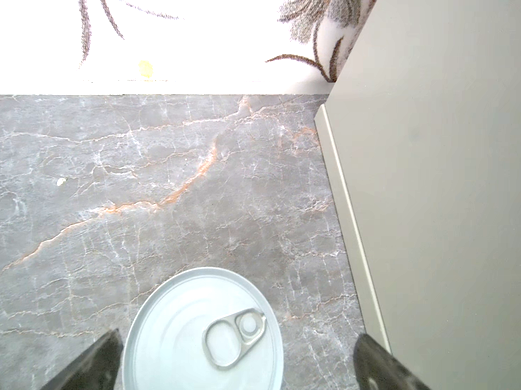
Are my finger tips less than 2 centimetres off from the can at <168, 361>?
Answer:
No
